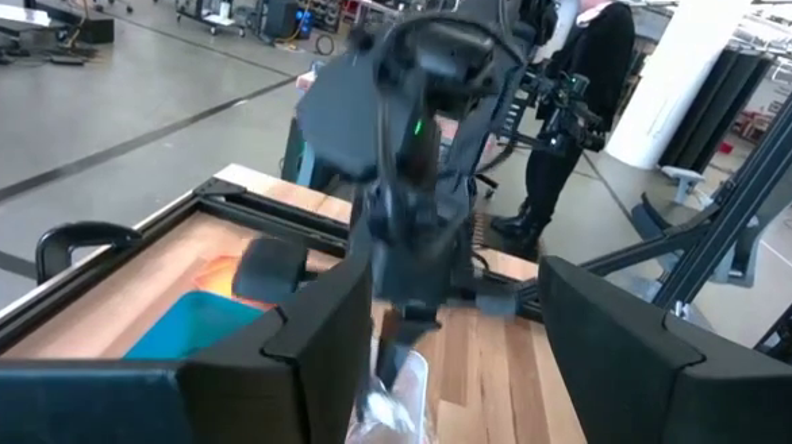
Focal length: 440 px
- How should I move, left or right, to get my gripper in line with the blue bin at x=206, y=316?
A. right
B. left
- B.
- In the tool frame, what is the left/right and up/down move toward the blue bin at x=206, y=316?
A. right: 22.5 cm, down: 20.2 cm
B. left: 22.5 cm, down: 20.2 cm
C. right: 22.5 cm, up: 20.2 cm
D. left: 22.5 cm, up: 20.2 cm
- B.
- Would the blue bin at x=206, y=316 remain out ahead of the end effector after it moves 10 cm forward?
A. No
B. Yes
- B.
